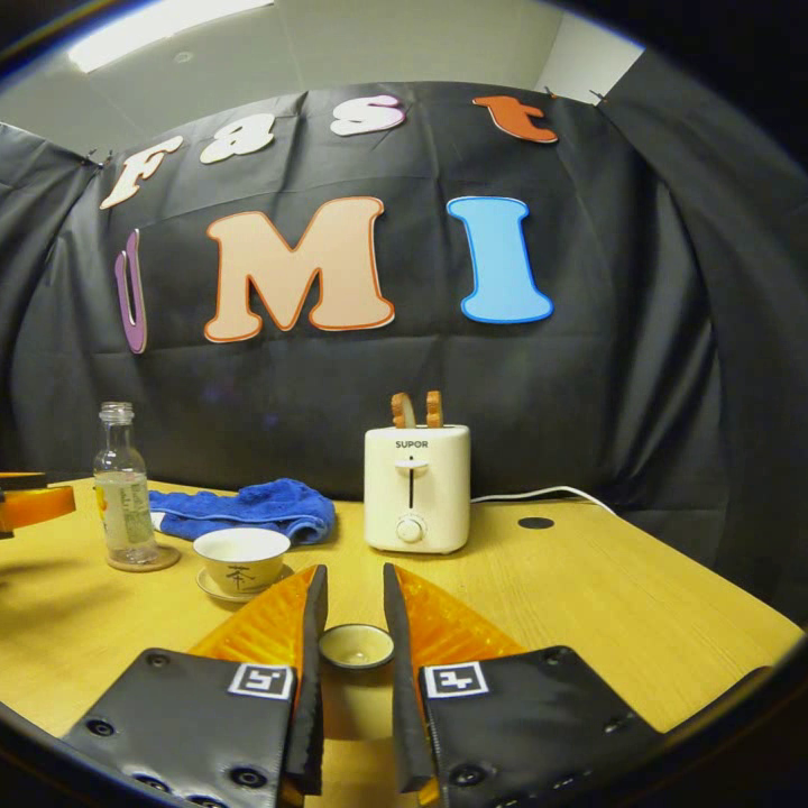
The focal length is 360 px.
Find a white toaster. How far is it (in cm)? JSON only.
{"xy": [416, 458], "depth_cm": 39.0}
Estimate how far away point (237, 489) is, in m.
0.74
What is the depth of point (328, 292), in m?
0.62
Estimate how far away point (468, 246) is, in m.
0.57
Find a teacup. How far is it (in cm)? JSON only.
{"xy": [241, 551], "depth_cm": 29.7}
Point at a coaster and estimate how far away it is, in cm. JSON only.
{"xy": [166, 559], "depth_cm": 34.6}
